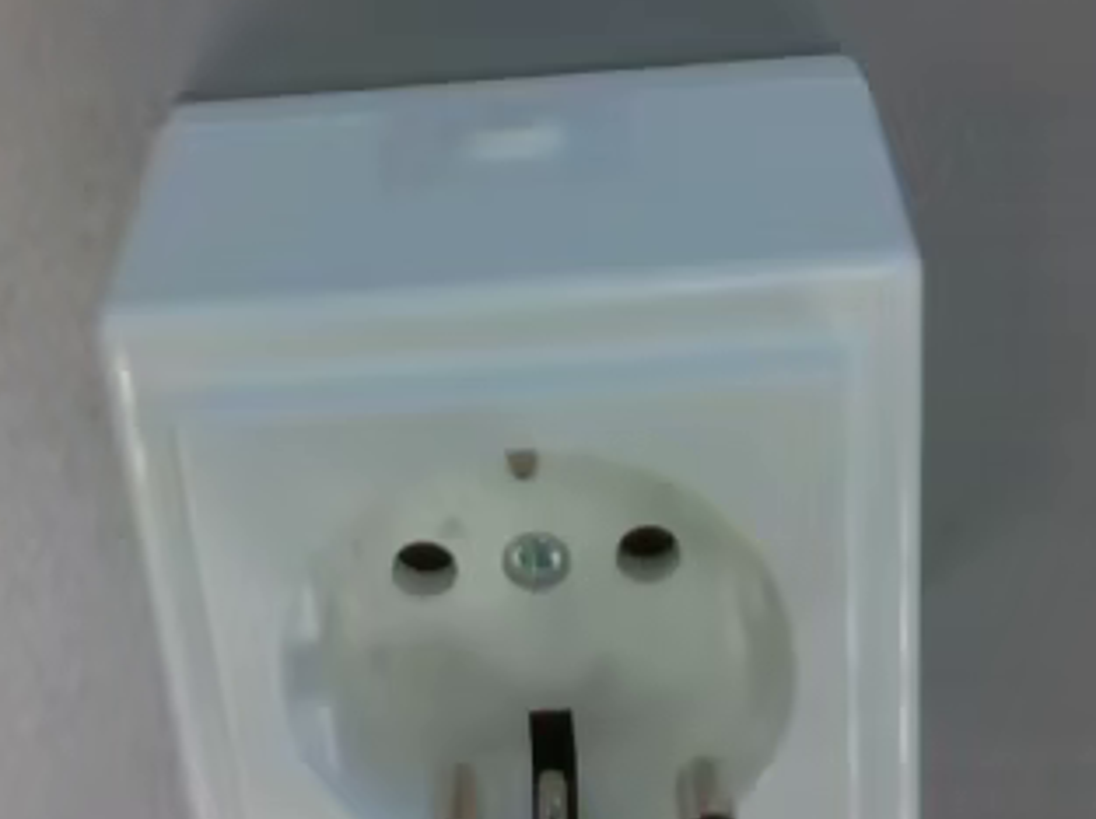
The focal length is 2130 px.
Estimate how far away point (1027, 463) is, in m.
0.212
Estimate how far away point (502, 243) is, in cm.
16.0
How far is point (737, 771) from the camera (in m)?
0.172
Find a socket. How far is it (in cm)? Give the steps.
Location: (519, 379)
Endpoints: (138, 527), (914, 481)
Size in the image = sqrt((914 - 138)^2 + (527 - 481)^2) = 777 px
Real size ≈ 5.8 cm
Depth = focal length * real size / size in the image = 2130 * 5.8 / 777 = 15.9 cm
